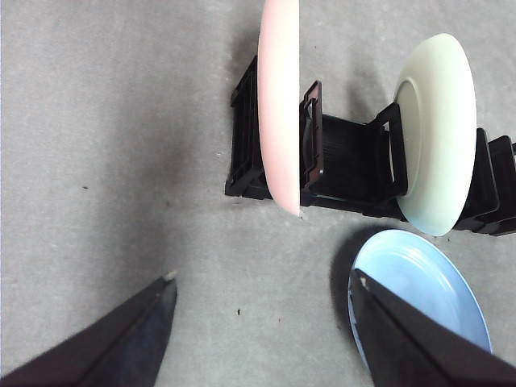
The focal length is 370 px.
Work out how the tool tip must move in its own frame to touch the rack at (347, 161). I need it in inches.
The fingertips will meet the rack at (347, 161) after a gripper-frame move of 3.9 inches to the right, 1.9 inches down and 12.8 inches forward.

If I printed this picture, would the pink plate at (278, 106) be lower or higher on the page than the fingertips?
The pink plate at (278, 106) is higher in the picture.

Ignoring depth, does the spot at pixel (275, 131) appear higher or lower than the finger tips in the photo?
In the photo, the spot at pixel (275, 131) appears higher than the finger tips.

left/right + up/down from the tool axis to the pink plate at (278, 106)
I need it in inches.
Correction is 0.3 inches to the right and 1.6 inches up.

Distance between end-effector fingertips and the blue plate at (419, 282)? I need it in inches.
14.7 inches.

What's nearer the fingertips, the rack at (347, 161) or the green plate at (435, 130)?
It would be the green plate.

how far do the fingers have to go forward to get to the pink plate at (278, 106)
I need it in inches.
5.4 inches along the approach axis.

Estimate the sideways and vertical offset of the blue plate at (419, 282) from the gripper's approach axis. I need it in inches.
To line the gripper up with the blue plate at (419, 282) in its own frame, it should move 7.3 inches to the right and 7.2 inches down.

